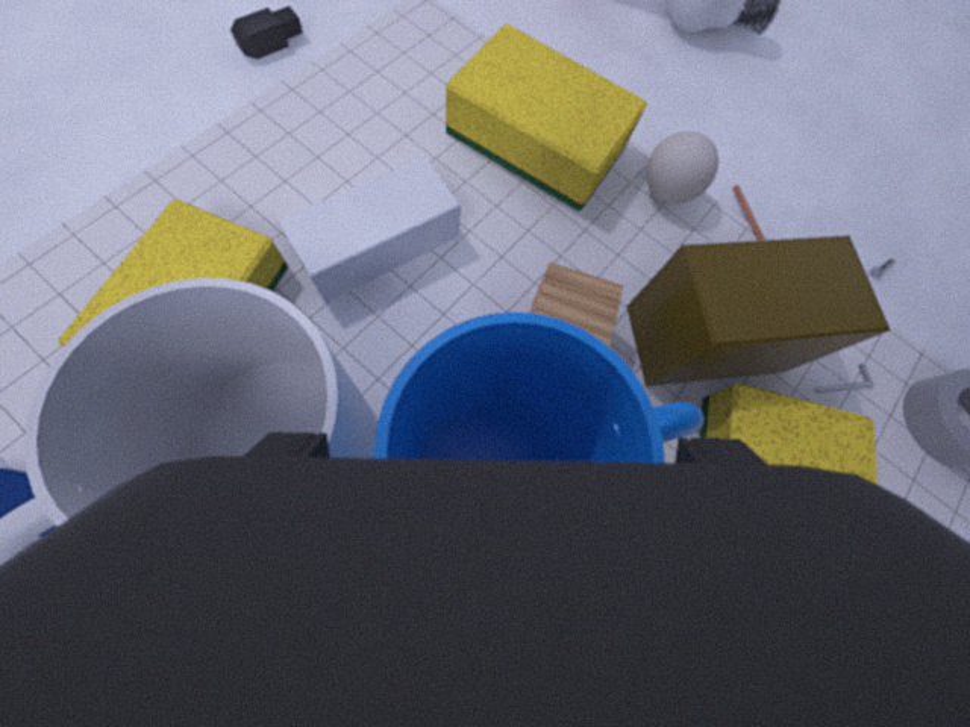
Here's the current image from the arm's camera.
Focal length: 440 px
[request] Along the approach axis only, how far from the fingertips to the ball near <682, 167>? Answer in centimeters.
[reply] I'd say 17.1 cm.
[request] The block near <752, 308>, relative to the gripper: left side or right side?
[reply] Right, that's it.
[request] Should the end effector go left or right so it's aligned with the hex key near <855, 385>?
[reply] It's right for the hex key near <855, 385>.
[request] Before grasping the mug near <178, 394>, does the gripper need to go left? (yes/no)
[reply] yes
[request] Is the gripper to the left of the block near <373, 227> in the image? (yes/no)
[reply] no
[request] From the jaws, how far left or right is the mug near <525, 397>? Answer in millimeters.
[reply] 10 mm right, approximately.
